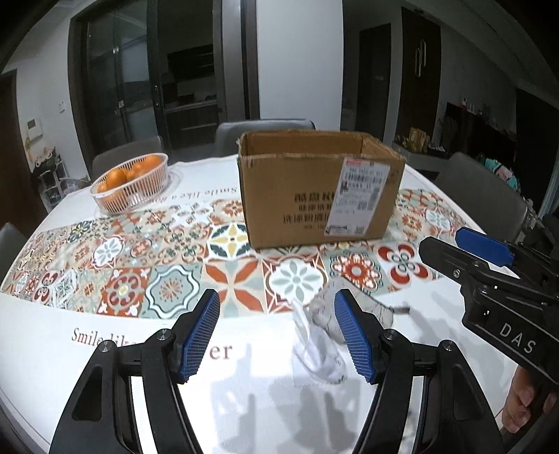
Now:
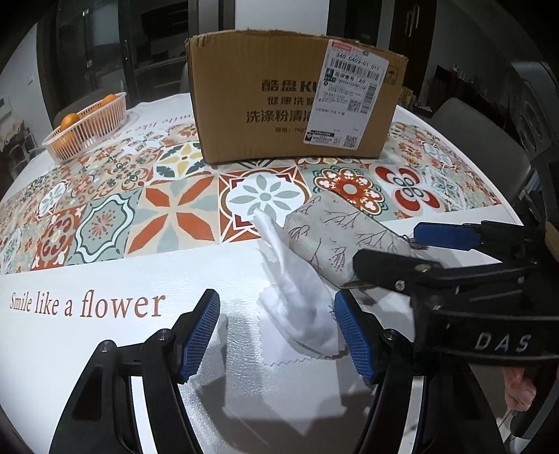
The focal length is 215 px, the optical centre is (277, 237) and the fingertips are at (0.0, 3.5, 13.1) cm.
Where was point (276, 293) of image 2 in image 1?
[303, 345]
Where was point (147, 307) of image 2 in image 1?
[219, 353]
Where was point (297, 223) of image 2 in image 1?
[317, 306]
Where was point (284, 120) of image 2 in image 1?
[310, 221]
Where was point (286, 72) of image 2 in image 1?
[312, 186]
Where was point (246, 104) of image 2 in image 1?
[282, 209]
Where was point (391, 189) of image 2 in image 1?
[388, 267]
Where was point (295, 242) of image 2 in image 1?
[315, 317]
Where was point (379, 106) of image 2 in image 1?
[383, 201]
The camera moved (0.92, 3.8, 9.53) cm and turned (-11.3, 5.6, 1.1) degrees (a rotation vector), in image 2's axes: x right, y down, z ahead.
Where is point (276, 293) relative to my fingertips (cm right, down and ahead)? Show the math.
Same point in image 1: (303, 345)
Lens distortion: small
Without the rotation = (303, 345) rotated by (11.3, -5.6, -1.1) degrees = (282, 295)
Disparity in x = 282 - 276 = 6 px, too small to triangulate
Depth ≈ 13.1 cm
Right of the camera = (x - centre x) * depth / focal length = (276 - 277) * 13.1 / 215 = -0.1 cm
Down from the camera = (y - centre y) * depth / focal length = (293 - 237) * 13.1 / 215 = 3.4 cm
Offset = (right, down, depth) - fingertips = (-0.1, 3.4, 13.1) - (0.0, 3.5, 13.1) = (-0.1, -0.1, 0.0) cm
If I closed now, would that point be between the fingertips? yes
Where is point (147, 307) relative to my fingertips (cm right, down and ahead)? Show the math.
Same point in image 1: (219, 353)
Lens distortion: too large to triangulate
Depth ≈ 12.7 cm
Right of the camera ≈ -9.2 cm
Down from the camera ≈ 4.9 cm
Offset = (right, down, depth) - fingertips = (-9.2, 4.9, 12.7) - (0.0, 3.5, 13.1) = (-9.2, 1.4, -0.4) cm
If I closed now, would that point be between the fingertips? no
